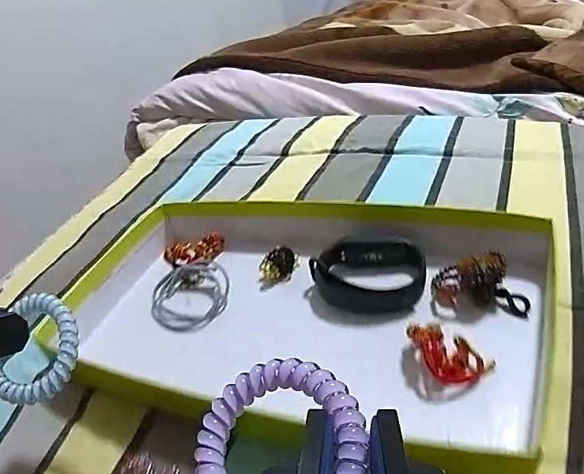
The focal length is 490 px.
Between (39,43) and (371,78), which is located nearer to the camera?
(371,78)

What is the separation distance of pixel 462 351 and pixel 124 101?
59.10 inches

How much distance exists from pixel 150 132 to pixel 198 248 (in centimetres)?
57.9

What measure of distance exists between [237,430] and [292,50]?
746 mm

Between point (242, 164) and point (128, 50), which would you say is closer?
point (242, 164)

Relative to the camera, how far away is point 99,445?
229 mm

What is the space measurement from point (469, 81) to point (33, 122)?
1.162m

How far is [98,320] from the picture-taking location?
31.2 centimetres

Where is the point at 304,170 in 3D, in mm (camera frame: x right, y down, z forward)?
(10, -59, 426)

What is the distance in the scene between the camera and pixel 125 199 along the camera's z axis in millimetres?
480

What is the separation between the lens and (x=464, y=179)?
0.359m

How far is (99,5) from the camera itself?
131.8cm

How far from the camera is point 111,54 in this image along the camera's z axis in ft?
4.589

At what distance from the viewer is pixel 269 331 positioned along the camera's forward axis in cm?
26.6

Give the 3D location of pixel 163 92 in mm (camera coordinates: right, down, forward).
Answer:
(-240, -269, 854)

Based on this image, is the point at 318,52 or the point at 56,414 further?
the point at 318,52

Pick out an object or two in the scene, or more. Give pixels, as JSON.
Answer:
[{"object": "blue tie", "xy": [37, 358]}, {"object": "purple spiral hair tie", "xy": [264, 385]}]

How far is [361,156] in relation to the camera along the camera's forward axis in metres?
0.424
